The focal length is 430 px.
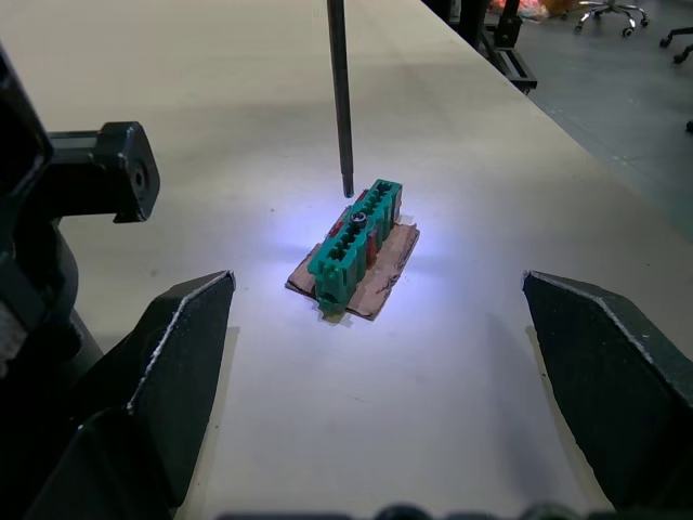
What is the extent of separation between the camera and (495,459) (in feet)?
0.292

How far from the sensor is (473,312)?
0.392 feet

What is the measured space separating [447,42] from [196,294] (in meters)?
0.294

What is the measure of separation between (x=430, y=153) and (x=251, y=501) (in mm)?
150

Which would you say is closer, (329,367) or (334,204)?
(329,367)

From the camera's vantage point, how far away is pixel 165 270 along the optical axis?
0.420ft

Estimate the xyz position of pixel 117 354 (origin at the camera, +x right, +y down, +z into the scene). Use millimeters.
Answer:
(-34, 14, 62)

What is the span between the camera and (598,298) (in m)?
0.074

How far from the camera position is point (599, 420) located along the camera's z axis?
2.77 inches

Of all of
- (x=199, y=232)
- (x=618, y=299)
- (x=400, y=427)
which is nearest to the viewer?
(x=618, y=299)

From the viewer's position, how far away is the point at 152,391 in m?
0.060

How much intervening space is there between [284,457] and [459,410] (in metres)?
0.041

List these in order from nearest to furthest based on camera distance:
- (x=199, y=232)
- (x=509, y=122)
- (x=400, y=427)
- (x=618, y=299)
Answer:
(x=618, y=299) → (x=400, y=427) → (x=199, y=232) → (x=509, y=122)

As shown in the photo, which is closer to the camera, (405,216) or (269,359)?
(269,359)

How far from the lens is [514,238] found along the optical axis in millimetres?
144

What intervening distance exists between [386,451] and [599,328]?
0.162 ft

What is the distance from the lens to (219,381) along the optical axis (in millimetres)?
102

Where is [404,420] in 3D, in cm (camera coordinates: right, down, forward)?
(1.3, 3.7, 9.6)

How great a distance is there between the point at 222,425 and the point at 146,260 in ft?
0.206

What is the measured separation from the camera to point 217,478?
84mm

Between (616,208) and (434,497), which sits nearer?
(434,497)

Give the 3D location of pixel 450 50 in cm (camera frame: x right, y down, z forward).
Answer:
(7.3, -14.4, 29.0)
